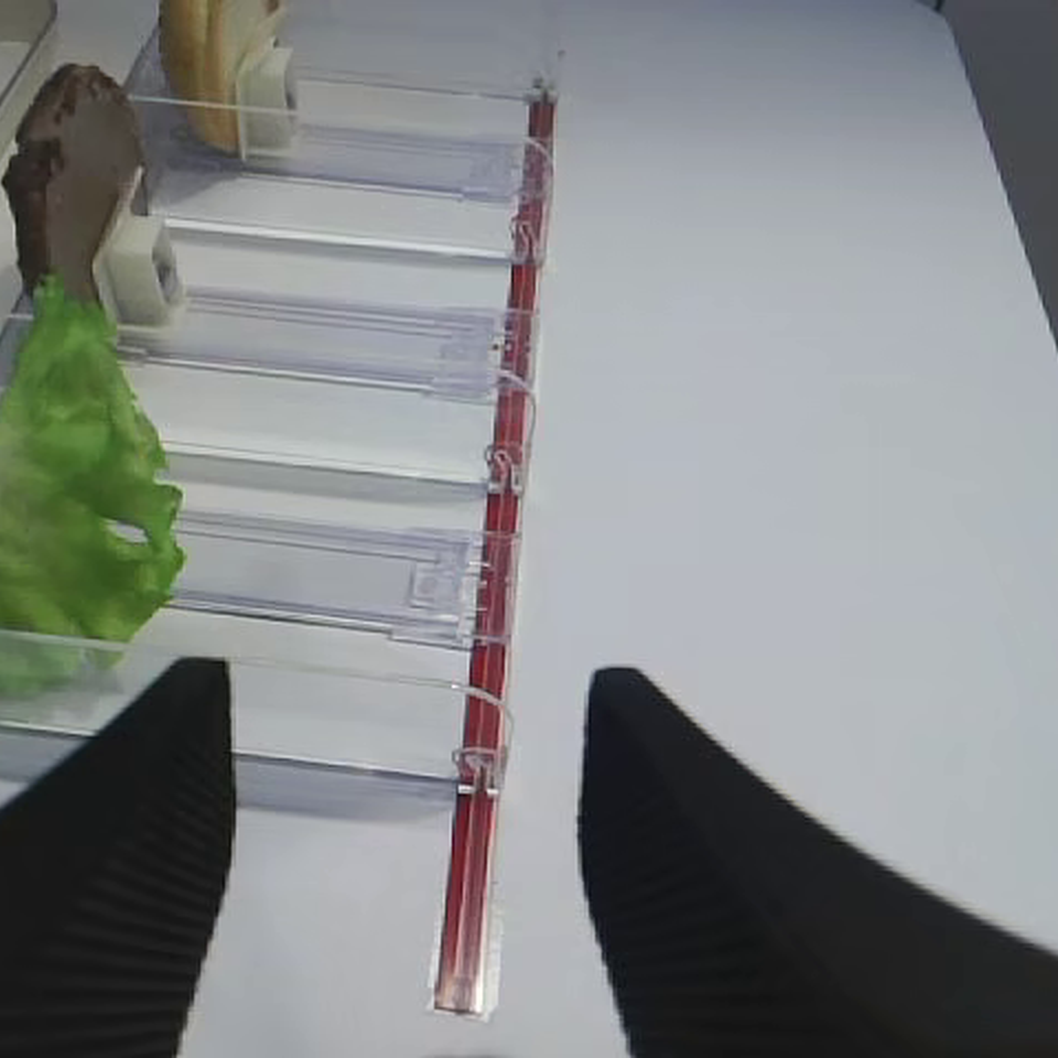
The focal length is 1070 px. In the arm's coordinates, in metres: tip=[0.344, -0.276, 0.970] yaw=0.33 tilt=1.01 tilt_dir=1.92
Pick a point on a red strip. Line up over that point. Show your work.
Red strip: pixel (488, 660)
Where the gripper would land: (439, 1023)
Error right in the picture ≈ 0.016 m
Error up in the picture ≈ 0.098 m
Picture right, in the arm's axes = (cos(yaw), sin(yaw)) = (cos(0.33), sin(0.33)) = (0.946, 0.324)
Picture up, in the arm's axes = (-sin(yaw), cos(yaw)) = (-0.324, 0.946)
Move = error right · picture right + error up · picture up = 0.016 · (0.946, 0.324) + 0.098 · (-0.324, 0.946) = (-0.017, 0.098) m
Goal = tip + move = (0.344, -0.276) + (-0.017, 0.098) = (0.327, -0.178) m
Distance to move = √((-0.017)² + 0.098²) = 0.099 m
Already lined up (within 0.02 m)? 0.099 ≥ 0.02, so no
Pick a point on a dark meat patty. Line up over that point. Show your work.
Dark meat patty: pixel (71, 188)
Where the gripper would land: (439, 1023)
Error right in the picture ≈ -0.109 m
Error up in the picture ≈ 0.221 m
Picture right, in the arm's axes = (cos(yaw), sin(yaw)) = (cos(0.33), sin(0.33)) = (0.946, 0.324)
Picture up, in the arm's axes = (-sin(yaw), cos(yaw)) = (-0.324, 0.946)
Move = error right · picture right + error up · picture up = -0.109 · (0.946, 0.324) + 0.221 · (-0.324, 0.946) = (-0.175, 0.174) m
Goal = tip + move = (0.344, -0.276) + (-0.175, 0.174) = (0.169, -0.102) m
Distance to move = √((-0.175)² + 0.174²) = 0.247 m
Already lined up (within 0.02 m)? 0.247 ≥ 0.02, so no
